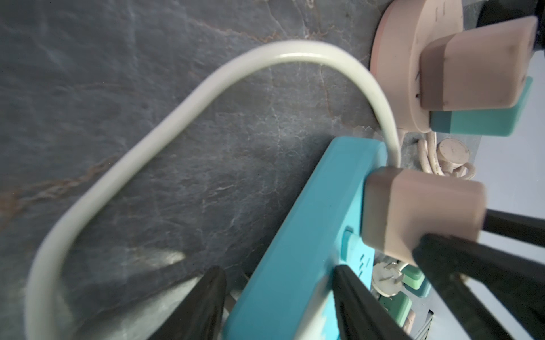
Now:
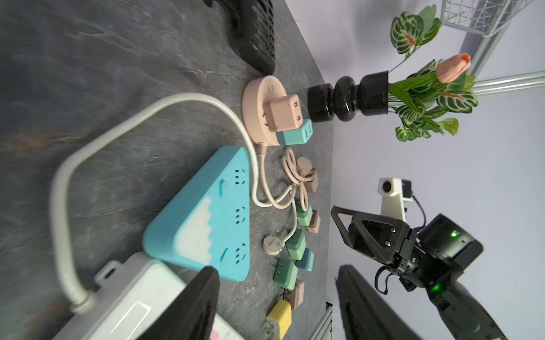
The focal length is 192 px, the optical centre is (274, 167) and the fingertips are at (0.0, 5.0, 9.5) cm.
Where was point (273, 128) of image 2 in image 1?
[434, 103]
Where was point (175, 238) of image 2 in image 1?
out of view
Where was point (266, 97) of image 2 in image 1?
[429, 34]
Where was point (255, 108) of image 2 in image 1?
[406, 62]
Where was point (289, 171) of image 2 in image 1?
[430, 168]
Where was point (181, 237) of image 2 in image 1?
out of view
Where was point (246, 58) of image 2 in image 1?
out of view
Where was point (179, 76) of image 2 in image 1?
[261, 12]
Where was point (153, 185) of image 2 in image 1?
[218, 234]
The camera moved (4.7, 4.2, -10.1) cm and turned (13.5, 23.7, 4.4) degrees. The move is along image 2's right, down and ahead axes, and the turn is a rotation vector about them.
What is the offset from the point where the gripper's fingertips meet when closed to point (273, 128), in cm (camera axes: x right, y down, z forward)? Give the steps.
Same point in image 1: (434, 103)
Lens distortion: small
Corrected for the turn = (434, 103) rotated by (-13.5, -23.7, -4.4) degrees = (323, 152)
Disparity in x = 323 - 273 = 50 px
Pixels from centre = 323 - 274 = 49 px
Depth = (focal length · move right - pixels from centre · move ahead) / disparity = (192 · 4.7 - 49 · (-10.1)) / 50 = (902.4 - (-494.9)) / 50 = 1397.3 / 50 = 27.9 cm
Right of the camera ≈ -0.2 cm
Down from the camera ≈ -5.4 cm
From the fingertips = (right, down, depth) - fingertips = (-0.2, -5.4, 27.9) - (0.0, 5.0, 9.5) = (-0.2, -10.4, 18.4) cm
Between the fingers? no
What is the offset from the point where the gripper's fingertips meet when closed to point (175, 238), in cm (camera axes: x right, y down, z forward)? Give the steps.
Same point in image 1: out of view, so can't triangulate
Estimated depth ≈ 13.8 cm
Right of the camera ≈ -7.2 cm
Down from the camera ≈ 4.8 cm
From the fingertips = (right, down, depth) - fingertips = (-7.2, 4.8, 13.8) - (0.0, 5.0, 9.5) = (-7.2, -0.2, 4.3) cm
Between the fingers? no
